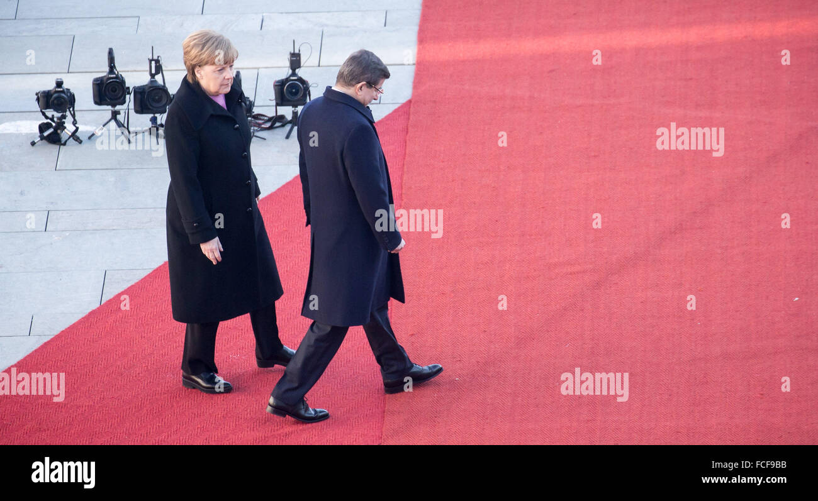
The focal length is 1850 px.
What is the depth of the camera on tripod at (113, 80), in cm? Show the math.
Edge pixels: (110, 47), (110, 106)
Real size ≈ 39.2 cm
Apparent size = 106 - 47 = 59 px
Distance from the camera = focal length * real size / apparent size = 1850 * 39.2 / 59 = 1229.2 cm
